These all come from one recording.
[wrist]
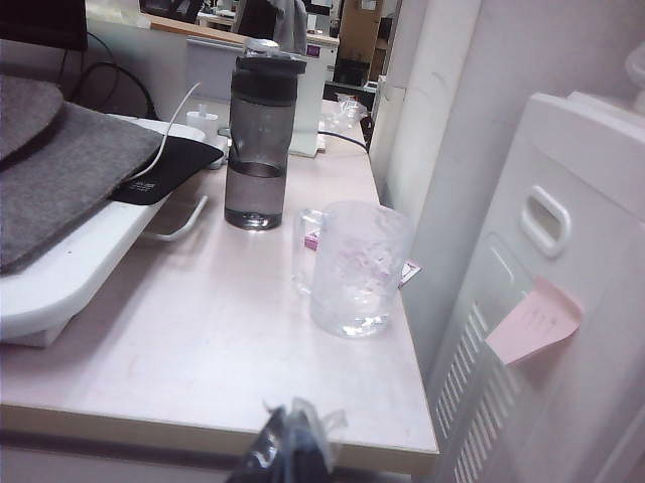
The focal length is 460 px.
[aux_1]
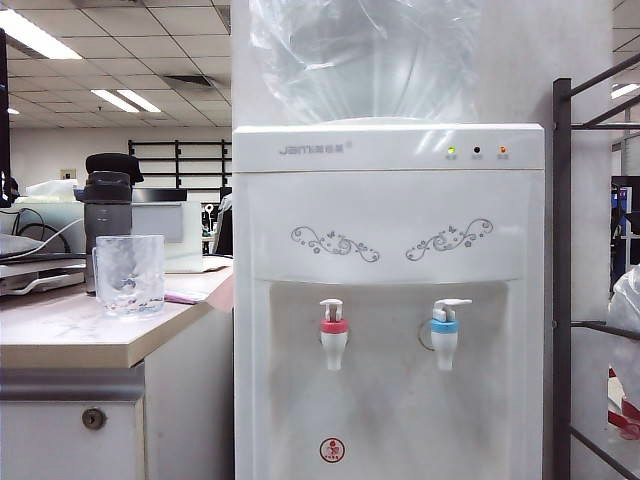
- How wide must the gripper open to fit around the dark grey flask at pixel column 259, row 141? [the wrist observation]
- 65 millimetres.
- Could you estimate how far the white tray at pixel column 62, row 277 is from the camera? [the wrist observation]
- 317 millimetres.
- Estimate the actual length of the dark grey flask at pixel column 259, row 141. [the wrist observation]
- 195 millimetres.
